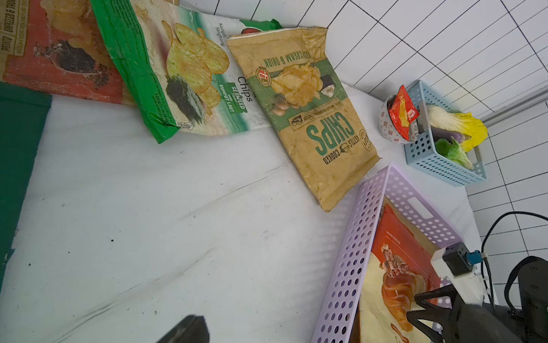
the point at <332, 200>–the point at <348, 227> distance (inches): 2.3
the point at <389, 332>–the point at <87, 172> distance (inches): 16.4
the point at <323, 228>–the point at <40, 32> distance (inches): 15.6
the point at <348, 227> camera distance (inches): 16.7
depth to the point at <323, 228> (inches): 16.0
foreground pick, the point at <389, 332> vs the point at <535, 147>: point at <389, 332>
